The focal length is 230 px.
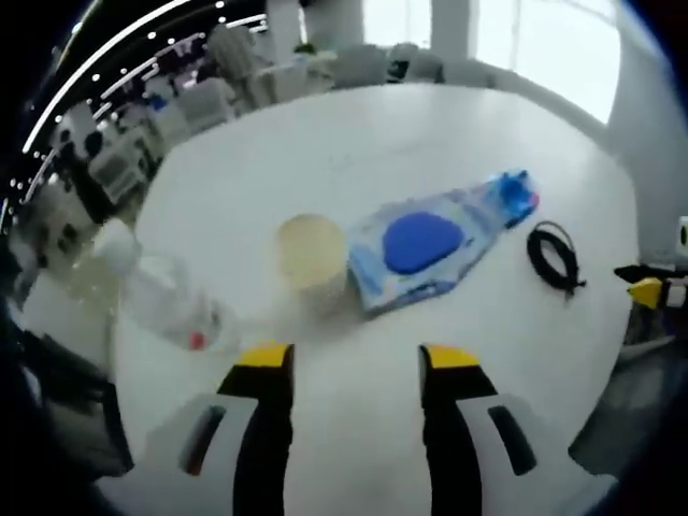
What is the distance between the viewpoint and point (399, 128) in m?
0.495

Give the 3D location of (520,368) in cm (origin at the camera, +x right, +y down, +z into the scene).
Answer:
(17.6, 12.2, 16.8)

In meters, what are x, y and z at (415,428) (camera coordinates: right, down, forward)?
(0.054, 0.154, 0.150)

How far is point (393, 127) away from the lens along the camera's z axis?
500 mm

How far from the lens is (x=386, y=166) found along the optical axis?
0.385 m

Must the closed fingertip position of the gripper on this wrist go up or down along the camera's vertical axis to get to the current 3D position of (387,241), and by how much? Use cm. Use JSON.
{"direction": "up", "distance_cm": 6.3}

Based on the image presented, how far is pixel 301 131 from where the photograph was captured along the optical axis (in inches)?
19.97

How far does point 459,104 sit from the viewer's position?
0.685 metres

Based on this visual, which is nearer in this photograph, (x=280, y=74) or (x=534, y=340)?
(x=534, y=340)

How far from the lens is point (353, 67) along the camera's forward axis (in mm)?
1591

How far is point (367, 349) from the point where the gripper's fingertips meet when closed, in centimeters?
8.8

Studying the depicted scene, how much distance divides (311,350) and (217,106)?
7.116ft

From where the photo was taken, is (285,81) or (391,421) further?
(285,81)

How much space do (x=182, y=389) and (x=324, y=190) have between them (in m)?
0.340

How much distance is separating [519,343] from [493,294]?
0.067 m

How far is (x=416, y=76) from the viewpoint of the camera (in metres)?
1.586

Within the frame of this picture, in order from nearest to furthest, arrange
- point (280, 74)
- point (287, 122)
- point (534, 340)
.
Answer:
point (534, 340) < point (287, 122) < point (280, 74)

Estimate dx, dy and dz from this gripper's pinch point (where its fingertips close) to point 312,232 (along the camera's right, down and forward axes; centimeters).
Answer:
(-3.1, -6.6, 5.9)

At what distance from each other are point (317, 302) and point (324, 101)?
0.760 metres

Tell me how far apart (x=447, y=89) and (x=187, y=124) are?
2.063 meters

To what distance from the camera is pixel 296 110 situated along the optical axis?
0.637 meters

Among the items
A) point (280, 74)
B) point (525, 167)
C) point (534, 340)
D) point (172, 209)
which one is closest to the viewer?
point (534, 340)

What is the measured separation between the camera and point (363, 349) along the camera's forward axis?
20.0 centimetres

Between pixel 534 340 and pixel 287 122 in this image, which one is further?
pixel 287 122

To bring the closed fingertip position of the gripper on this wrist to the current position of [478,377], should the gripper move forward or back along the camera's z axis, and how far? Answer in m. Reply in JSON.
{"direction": "back", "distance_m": 0.054}

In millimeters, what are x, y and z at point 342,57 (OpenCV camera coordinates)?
(-99, -1773, 1521)

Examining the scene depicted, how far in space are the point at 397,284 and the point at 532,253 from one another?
200 millimetres
